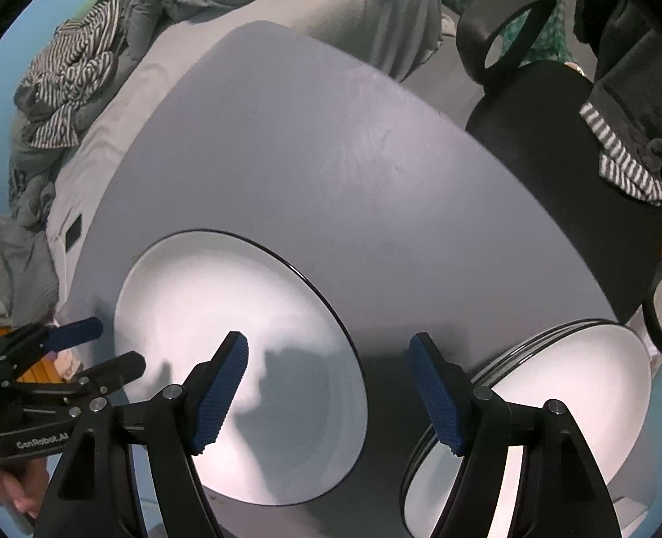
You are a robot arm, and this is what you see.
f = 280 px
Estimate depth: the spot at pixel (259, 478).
5.6 in

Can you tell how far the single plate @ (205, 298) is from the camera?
6.0 in

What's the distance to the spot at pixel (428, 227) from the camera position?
5.4 in

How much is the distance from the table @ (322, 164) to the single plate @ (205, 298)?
4.1 in

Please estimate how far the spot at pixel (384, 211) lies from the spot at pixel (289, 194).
2.1 in

